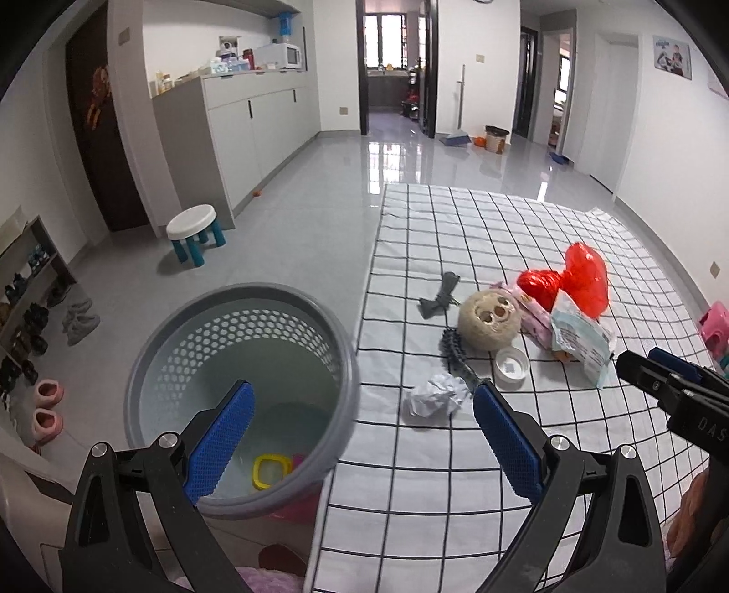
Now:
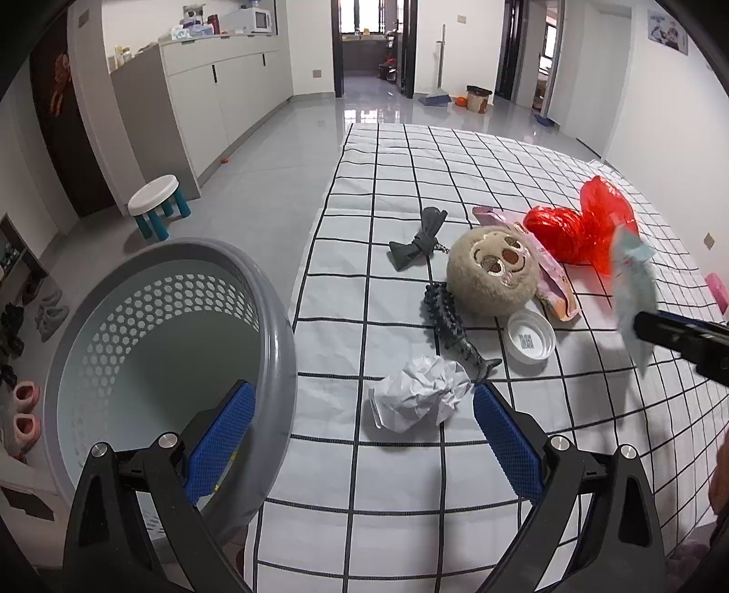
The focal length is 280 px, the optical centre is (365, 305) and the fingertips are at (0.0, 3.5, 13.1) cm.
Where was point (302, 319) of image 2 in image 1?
[362, 349]
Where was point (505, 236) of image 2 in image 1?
[499, 296]
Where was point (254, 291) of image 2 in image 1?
[333, 330]
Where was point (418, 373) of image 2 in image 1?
[437, 383]
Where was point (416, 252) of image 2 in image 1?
[437, 306]
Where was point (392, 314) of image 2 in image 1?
[421, 348]
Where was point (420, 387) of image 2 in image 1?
[438, 390]
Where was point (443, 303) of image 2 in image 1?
[453, 341]
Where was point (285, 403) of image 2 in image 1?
[355, 399]
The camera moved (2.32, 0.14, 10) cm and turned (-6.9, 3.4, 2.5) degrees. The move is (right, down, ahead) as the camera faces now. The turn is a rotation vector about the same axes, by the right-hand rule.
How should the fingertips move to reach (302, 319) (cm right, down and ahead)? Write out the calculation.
In image 1: (362, 349)
Lens distortion: small
Without the rotation = (362, 349) rotated by (6.9, -3.4, -2.5) degrees = (347, 315)
Shift in x = 347 − 302 = 45 px
Pixels from centre = 347 − 365 = -18 px
Depth = (focal length × move right − pixels from centre × move ahead) / shift = (280 × 2.32 − (-18) × 10) / 45 = (649.6 − (-180)) / 45 = 829.6 / 45 = 18.4 cm
Right of the camera = (x − centre x) × depth / focal length = (302 − 365) × 18.4 / 280 = -4.1 cm
Down from the camera = (y − centre y) × depth / focal length = (319 − 305) × 18.4 / 280 = 0.9 cm
From the fingertips = (right, down, depth) − fingertips = (-4.1, 0.9, 18.4) − (0.0, 3.5, 13.1) = (-4.1, -2.6, 5.3) cm
Is that point where the fingertips would close? no
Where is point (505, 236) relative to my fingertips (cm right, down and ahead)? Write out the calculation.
In image 1: (499, 296)
Lens distortion: large, but it mostly cancels out here
Without the rotation = (499, 296) rotated by (6.9, -3.4, -2.5) degrees = (479, 257)
Shift in x = 479 − 505 = -26 px
Pixels from centre = 479 − 365 = 114 px
Depth = (focal length × move right − pixels from centre × move ahead) / shift = (280 × 2.32 − 114 × 10) / (-26) = (649.6 − 1140) / (-26) = -490.4 / (-26) = 18.9 cm
Right of the camera ≈ 10.7 cm
Down from the camera ≈ -5.2 cm
From the fingertips = (right, down, depth) − fingertips = (10.7, -5.2, 18.9) − (0.0, 3.5, 13.1) = (10.7, -8.7, 5.8) cm
Is that point where the fingertips would close? no
